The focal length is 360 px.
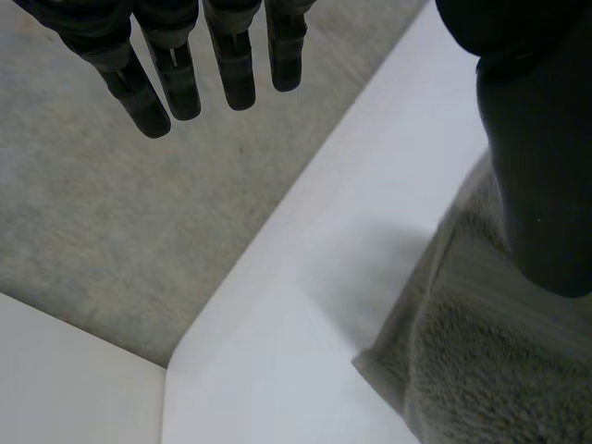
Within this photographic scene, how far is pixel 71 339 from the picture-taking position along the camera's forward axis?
500mm

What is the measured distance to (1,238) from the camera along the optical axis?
0.484m

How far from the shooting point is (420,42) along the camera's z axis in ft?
1.635

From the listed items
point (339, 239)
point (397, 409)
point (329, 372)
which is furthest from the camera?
point (339, 239)

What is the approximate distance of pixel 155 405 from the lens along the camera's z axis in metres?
0.483

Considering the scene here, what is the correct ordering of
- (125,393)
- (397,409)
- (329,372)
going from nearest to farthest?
(397,409) < (329,372) < (125,393)

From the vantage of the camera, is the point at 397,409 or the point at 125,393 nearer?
the point at 397,409

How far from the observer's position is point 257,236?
22.89 inches

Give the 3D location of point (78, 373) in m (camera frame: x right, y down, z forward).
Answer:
(-0.275, 0.187, 0.453)

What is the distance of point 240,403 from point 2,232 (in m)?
0.407

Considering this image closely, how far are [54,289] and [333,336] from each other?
45.0 centimetres

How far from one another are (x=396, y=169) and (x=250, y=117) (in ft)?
0.931

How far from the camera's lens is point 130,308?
1.832 feet

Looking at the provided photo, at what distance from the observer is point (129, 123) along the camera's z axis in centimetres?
49.7

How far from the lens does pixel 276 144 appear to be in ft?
1.860

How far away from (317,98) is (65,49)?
1.134 feet

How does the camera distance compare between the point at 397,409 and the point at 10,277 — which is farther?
the point at 10,277

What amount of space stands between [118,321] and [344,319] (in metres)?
0.428

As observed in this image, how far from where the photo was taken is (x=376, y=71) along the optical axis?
1.927 feet

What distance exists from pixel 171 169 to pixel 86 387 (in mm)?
303

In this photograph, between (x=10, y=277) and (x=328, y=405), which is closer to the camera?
(x=328, y=405)

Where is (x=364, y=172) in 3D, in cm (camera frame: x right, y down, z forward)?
(7.4, -5.7, 39.4)

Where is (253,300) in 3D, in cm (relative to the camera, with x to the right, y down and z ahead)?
(-5.2, 9.0, 43.6)
